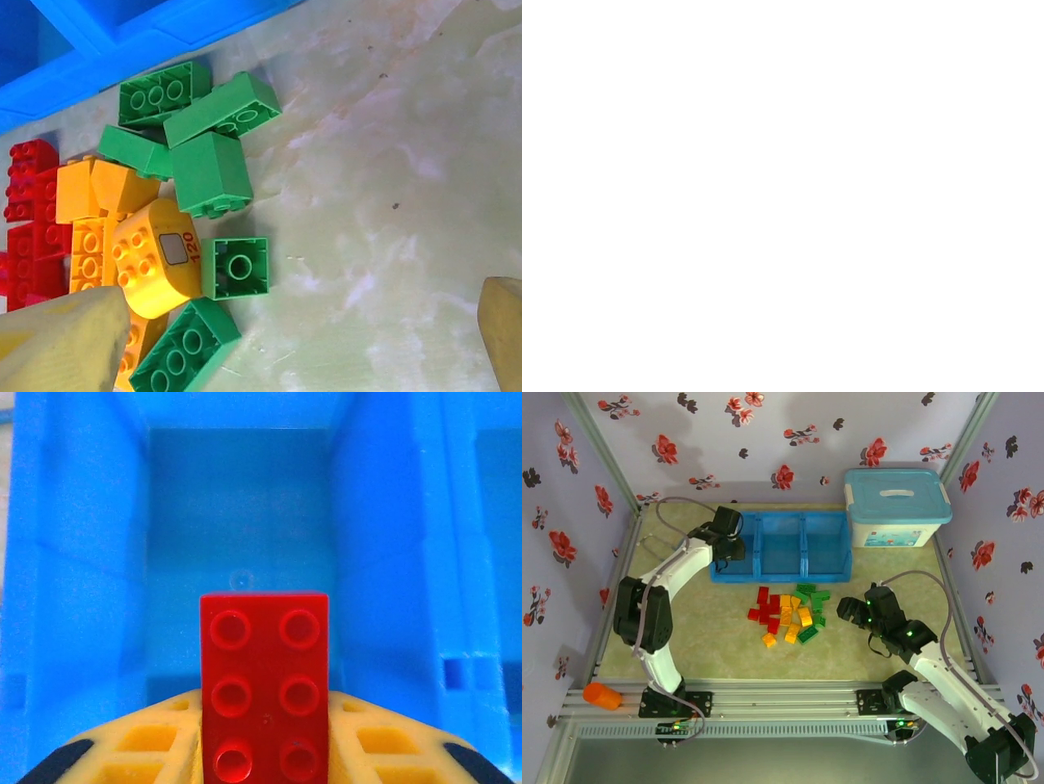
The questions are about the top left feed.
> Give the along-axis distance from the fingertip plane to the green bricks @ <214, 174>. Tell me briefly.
Looking down the gripper's axis, the fingertips are behind the green bricks @ <214, 174> by 0.126 metres.
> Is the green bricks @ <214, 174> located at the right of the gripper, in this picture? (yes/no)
no
